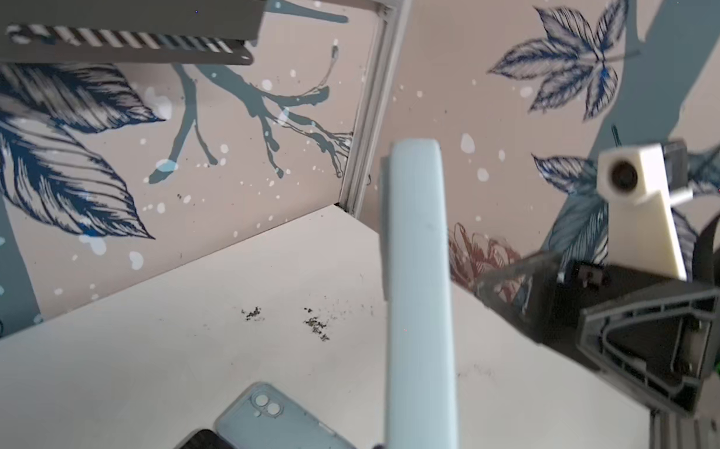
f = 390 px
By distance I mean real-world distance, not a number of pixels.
So how far is the spot at x=316, y=48 from the spot at x=209, y=26?
35.9cm

Along the viewing direction, how far away is the spot at x=696, y=16?
47.2cm

Pick the nearer of the spot at x=49, y=34 and the spot at x=350, y=6.
The spot at x=49, y=34

What's the camera depth reading for the spot at x=209, y=26?
35.2cm

How far apart are the spot at x=350, y=6 and the spot at x=696, y=16 in real space, point to point?
51.3cm

